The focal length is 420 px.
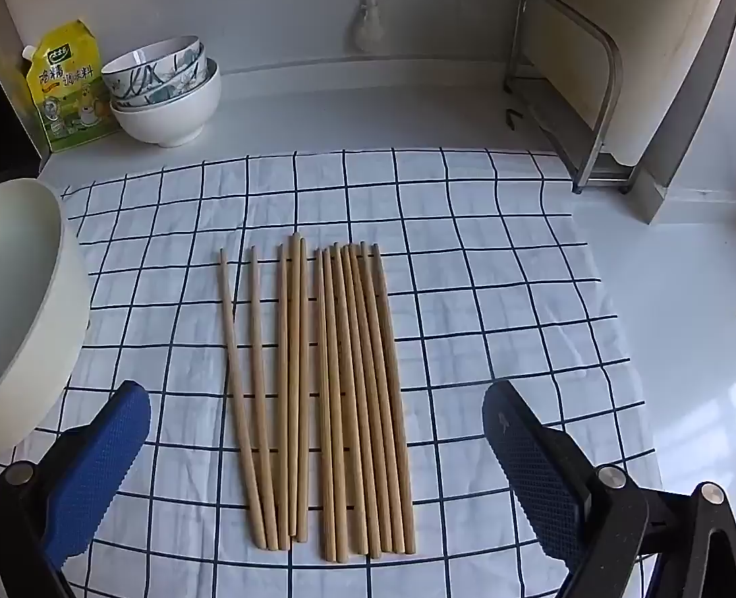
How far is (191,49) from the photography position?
34.7 centimetres

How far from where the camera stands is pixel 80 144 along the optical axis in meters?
0.456

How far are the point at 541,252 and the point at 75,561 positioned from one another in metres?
0.447

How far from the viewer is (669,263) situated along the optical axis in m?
0.349

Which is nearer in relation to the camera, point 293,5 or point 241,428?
point 241,428

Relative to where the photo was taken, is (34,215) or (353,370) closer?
(353,370)

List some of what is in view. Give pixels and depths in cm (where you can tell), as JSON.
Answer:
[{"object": "metal rack", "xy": [571, 104]}, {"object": "basin", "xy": [71, 305], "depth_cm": 25.6}, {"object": "white checked cloth", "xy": [483, 293], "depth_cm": 32.5}]

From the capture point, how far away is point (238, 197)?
1.232 ft

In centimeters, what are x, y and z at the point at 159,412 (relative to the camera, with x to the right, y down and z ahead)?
(-14.7, 8.4, 26.4)

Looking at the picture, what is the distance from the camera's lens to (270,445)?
0.257 metres

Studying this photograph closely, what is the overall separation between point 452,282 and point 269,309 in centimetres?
14.6

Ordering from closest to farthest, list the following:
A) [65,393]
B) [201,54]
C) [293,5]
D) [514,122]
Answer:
[65,393]
[201,54]
[293,5]
[514,122]

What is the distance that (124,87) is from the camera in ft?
1.088

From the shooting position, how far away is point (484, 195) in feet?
1.239

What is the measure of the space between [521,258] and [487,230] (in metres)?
0.041

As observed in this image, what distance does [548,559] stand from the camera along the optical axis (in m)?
0.212

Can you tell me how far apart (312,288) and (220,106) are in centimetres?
33.1

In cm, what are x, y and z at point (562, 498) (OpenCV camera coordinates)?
(4.0, 4.0, 7.0)
